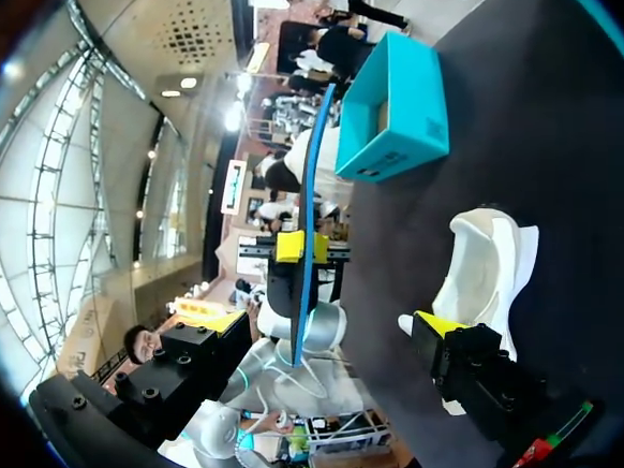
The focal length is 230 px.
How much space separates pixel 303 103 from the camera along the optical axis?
152.03 inches

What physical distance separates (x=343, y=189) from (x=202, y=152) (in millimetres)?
6114

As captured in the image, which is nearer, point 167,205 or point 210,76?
point 210,76

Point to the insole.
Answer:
[311,205]

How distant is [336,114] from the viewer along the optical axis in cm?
395.7

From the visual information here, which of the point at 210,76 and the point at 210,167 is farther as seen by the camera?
the point at 210,167

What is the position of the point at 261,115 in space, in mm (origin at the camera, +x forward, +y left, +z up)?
(5447, 1441, 3202)

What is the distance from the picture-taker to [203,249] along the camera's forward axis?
686.1cm

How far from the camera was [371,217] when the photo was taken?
72.2 cm

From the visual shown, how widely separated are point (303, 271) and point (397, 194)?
1.573 ft

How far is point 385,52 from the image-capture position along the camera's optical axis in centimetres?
40.8

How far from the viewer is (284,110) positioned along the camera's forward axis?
397.0cm

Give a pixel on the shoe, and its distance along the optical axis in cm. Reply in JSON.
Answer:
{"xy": [483, 269], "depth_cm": 21.6}

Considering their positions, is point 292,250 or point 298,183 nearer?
point 292,250

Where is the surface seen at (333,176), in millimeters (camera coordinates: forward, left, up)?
(1149, -112, 299)

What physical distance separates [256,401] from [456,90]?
116.5cm

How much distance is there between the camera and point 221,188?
21.428 feet

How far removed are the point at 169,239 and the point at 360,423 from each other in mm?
6563

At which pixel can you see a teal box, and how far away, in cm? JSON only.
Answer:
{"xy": [397, 108], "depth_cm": 33.6}

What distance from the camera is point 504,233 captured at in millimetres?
171
